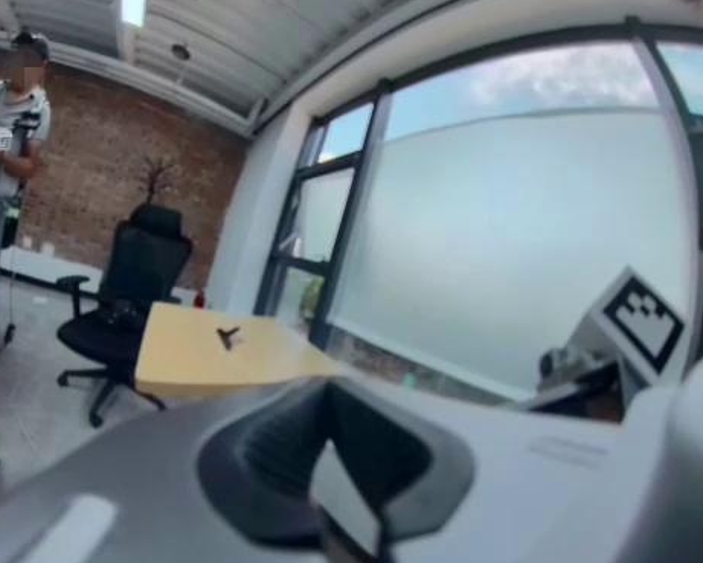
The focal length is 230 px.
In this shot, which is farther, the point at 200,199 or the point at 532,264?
the point at 200,199

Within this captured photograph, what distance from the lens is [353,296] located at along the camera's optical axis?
1.444 metres

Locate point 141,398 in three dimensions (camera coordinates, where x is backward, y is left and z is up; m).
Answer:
(-0.985, 1.234, -0.745)

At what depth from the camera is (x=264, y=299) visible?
211.5 cm

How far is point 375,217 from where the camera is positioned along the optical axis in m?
1.431

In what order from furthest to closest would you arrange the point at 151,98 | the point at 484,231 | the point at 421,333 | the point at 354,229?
the point at 151,98 → the point at 354,229 → the point at 421,333 → the point at 484,231

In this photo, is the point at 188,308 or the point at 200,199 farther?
the point at 200,199

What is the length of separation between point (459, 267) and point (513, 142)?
674mm

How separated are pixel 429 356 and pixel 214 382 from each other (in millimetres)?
909

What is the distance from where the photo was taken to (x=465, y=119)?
1078 mm

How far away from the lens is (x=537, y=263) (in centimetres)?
80.2

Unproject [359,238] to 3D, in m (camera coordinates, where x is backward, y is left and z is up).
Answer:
(-1.494, -0.053, 0.280)

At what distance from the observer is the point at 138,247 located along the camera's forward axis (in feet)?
3.448

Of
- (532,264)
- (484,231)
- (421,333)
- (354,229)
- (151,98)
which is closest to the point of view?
(532,264)

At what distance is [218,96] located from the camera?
217.7cm

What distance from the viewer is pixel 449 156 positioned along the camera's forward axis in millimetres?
1134

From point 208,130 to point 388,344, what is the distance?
10.563 feet

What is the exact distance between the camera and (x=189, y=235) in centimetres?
242.9

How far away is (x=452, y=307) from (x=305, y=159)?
195.9cm

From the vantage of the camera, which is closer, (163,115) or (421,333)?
(421,333)

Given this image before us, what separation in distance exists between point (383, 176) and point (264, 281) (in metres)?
1.415

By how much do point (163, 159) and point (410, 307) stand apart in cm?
307.3

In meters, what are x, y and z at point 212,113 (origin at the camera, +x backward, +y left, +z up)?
(-2.033, 1.621, 2.001)
